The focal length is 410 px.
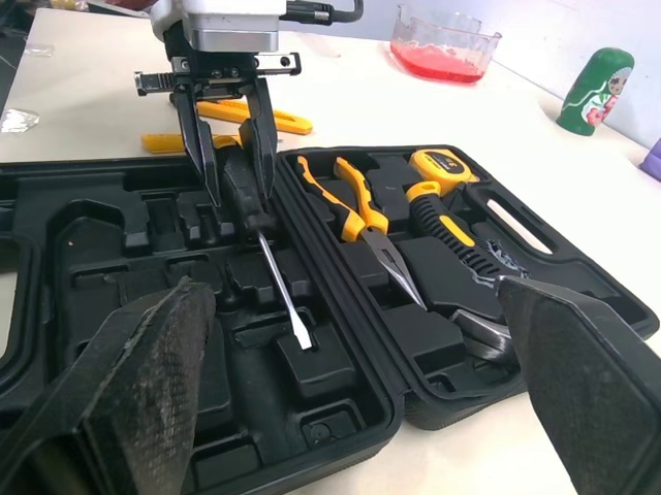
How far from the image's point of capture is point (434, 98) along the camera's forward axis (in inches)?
23.05

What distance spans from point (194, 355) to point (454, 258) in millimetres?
211

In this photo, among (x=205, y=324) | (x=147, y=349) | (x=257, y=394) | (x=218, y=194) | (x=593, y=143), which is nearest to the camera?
(x=147, y=349)

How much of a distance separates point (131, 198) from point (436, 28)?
0.55 m

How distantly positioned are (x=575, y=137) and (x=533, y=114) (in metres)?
0.07

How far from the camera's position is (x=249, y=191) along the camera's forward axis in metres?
0.27

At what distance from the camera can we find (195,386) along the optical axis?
8.4 cm

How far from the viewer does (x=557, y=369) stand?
74 mm

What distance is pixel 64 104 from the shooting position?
378 millimetres

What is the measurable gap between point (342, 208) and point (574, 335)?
0.22 m

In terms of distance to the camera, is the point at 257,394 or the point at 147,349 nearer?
the point at 147,349

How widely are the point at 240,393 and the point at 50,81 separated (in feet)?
1.34

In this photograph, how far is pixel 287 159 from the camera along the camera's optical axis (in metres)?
0.32

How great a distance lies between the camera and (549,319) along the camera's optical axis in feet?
0.25

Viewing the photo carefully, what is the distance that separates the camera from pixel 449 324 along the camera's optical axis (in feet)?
0.72

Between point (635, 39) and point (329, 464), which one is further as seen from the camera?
point (635, 39)

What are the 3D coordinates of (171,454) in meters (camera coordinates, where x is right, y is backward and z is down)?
(-0.027, -0.068, 0.035)

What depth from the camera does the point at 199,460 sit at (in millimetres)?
160

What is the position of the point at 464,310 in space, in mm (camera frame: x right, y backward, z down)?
(74, -224, 35)

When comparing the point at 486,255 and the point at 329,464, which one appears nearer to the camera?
the point at 329,464

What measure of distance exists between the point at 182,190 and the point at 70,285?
10.2cm

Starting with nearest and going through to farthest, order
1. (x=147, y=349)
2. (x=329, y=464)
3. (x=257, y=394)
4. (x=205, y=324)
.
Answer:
(x=147, y=349), (x=205, y=324), (x=329, y=464), (x=257, y=394)

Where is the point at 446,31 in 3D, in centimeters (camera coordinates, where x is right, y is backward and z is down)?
(18.0, -62.5, -33.7)
